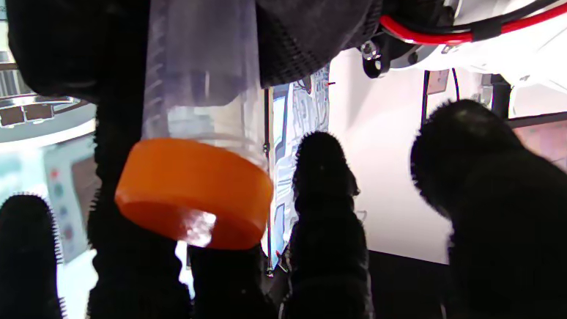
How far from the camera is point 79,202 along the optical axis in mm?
787

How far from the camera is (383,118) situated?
3.740 m

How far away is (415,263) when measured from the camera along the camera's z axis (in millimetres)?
4068

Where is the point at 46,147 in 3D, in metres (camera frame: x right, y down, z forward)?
(-0.447, -0.022, 0.700)

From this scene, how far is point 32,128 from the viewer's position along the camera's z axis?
668 mm

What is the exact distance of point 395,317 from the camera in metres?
3.685

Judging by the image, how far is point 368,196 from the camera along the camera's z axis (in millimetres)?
3987

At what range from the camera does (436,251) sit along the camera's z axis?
400.0 cm

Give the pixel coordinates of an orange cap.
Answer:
[193, 191]

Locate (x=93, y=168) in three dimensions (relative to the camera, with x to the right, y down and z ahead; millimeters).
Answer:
(-419, 20, 833)

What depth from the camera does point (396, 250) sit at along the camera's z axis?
410.3 centimetres
